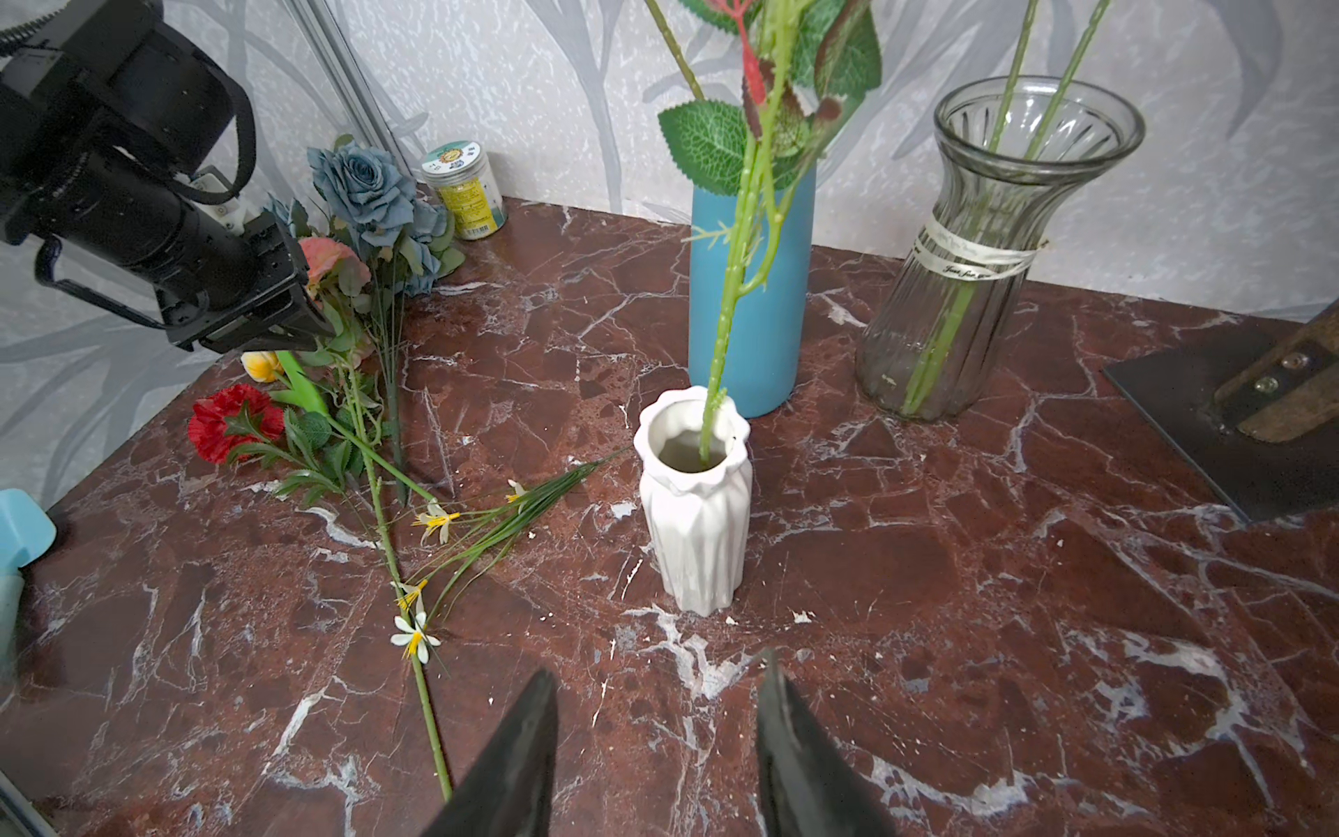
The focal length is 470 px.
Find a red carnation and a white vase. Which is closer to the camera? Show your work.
Red carnation: at (206, 431), depth ≈ 45.0 cm
White vase: at (694, 507), depth ≈ 21.7 cm
Compare the depths: 21.7 < 45.0
Answer: white vase
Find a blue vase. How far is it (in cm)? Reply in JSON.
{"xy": [769, 312], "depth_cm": 33.6}
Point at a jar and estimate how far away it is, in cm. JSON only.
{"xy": [457, 172], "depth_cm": 57.9}
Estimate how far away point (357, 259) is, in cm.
50.2
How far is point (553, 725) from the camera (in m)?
0.090
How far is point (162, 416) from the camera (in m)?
0.524
